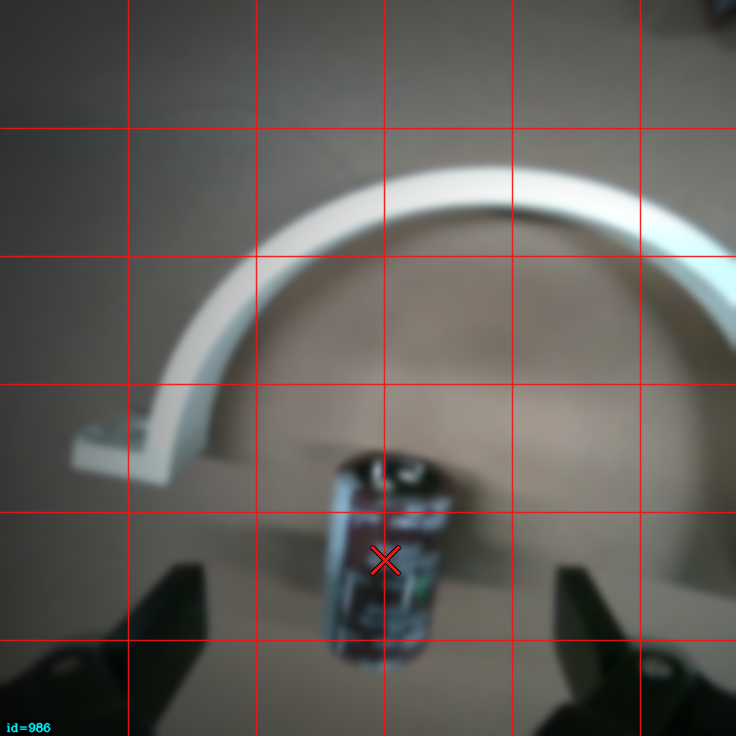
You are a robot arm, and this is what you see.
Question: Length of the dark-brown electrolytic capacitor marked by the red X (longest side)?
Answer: 2.1in

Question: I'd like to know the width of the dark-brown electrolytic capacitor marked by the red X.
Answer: 1.1in

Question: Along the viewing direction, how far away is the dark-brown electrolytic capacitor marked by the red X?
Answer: 5.4in

